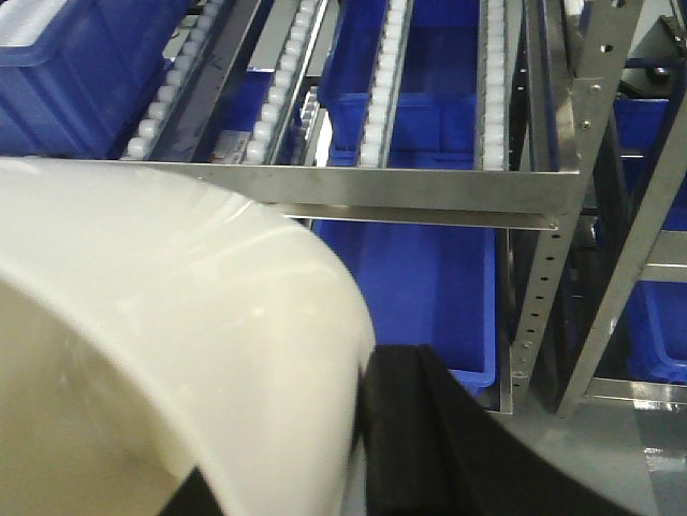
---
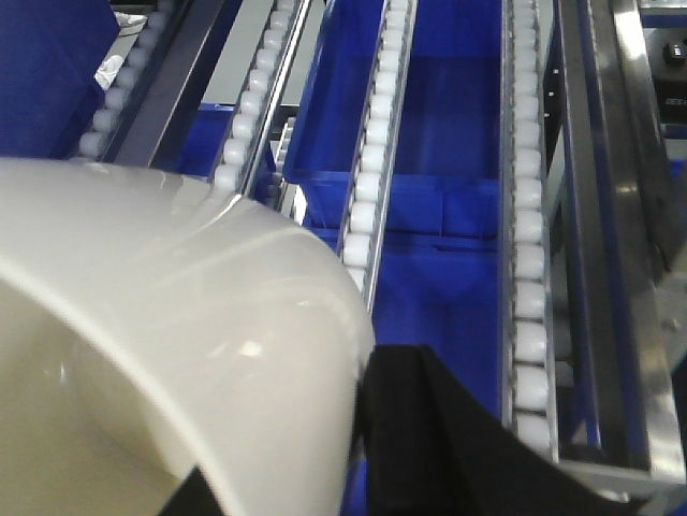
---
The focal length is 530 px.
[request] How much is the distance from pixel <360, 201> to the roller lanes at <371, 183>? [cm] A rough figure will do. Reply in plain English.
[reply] The 3D distance between pixel <360, 201> and the roller lanes at <371, 183> comes to 2 cm.
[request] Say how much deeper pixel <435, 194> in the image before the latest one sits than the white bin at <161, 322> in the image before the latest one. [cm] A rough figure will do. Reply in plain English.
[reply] The distance from the camera to pixel <435, 194> in the image before the latest one minus the distance to the white bin at <161, 322> in the image before the latest one comes out to 52 cm.
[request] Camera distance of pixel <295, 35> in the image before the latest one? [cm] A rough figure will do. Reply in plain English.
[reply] The distance from the camera to pixel <295, 35> in the image before the latest one is 80 cm.
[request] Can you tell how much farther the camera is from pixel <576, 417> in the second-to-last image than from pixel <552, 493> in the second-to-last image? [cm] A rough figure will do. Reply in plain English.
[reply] The depth gap between pixel <552, 493> in the second-to-last image and the farther pixel <576, 417> in the second-to-last image is 122 cm.
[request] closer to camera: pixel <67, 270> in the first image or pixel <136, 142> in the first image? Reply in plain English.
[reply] In the depth comparison of pixel <67, 270> in the first image and pixel <136, 142> in the first image, the closer one is pixel <67, 270> in the first image.
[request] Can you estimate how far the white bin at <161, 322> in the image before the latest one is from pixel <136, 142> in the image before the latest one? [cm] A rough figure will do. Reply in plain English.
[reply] In the real scene, pixel <136, 142> in the image before the latest one and the white bin at <161, 322> in the image before the latest one are separated by 69 cm, point to point.
